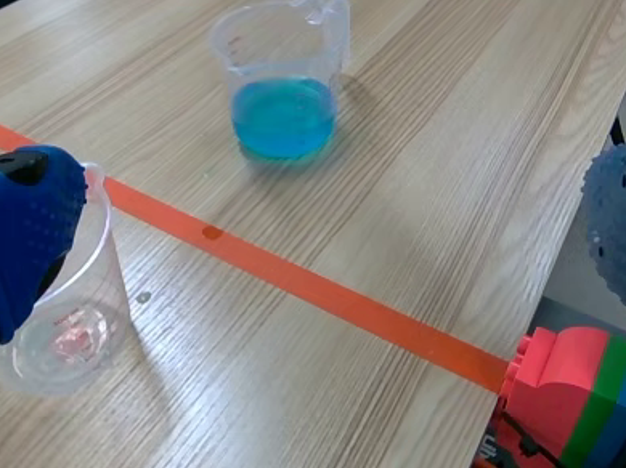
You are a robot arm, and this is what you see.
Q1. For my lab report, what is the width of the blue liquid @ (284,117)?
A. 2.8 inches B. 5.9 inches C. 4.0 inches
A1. A

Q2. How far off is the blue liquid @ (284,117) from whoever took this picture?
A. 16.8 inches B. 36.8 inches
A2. A

